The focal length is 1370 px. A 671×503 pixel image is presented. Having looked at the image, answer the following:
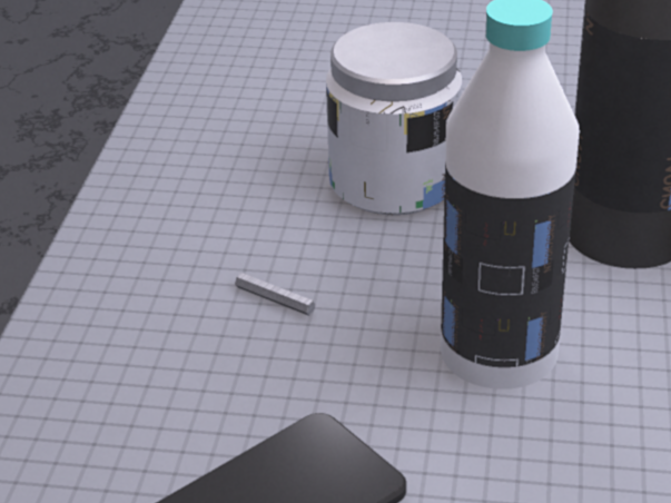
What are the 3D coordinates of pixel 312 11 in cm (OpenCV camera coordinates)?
(-1.8, -18.9, 107.8)

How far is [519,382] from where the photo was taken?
716 mm

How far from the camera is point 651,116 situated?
73.7 cm

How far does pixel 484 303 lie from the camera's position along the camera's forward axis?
686 mm

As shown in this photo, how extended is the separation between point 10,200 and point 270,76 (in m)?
1.403

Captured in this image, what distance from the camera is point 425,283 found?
79.3cm

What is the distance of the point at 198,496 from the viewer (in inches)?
25.60

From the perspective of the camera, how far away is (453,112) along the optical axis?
657mm

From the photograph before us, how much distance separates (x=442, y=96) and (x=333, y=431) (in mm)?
230

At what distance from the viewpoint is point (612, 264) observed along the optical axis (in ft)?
2.624

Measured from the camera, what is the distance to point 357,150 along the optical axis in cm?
82.2

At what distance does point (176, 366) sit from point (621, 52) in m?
0.291

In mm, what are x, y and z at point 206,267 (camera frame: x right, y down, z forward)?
(-76, 10, 811)

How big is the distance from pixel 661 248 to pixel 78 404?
13.51 inches
